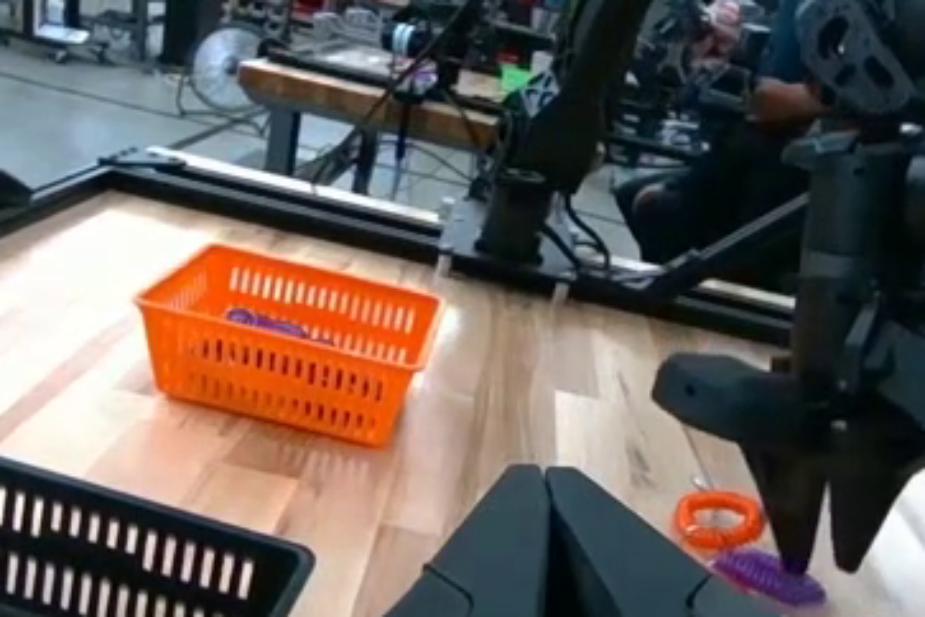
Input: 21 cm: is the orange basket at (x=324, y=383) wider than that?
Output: No.
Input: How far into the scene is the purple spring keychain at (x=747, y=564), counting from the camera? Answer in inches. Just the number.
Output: 16.2
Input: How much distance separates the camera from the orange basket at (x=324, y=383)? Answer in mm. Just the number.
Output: 430
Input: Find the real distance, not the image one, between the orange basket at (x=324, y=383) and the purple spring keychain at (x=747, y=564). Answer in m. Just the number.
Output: 0.233
